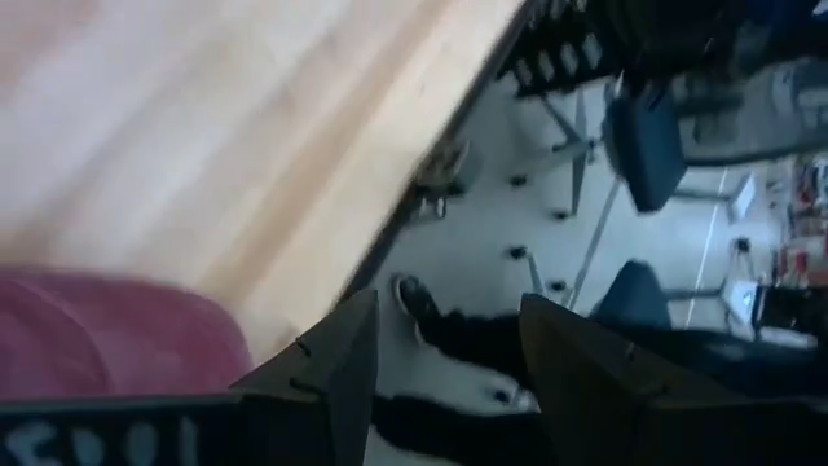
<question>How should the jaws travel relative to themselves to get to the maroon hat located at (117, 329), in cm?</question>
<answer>17.1 left, then 6.6 down, then 9.4 forward</answer>
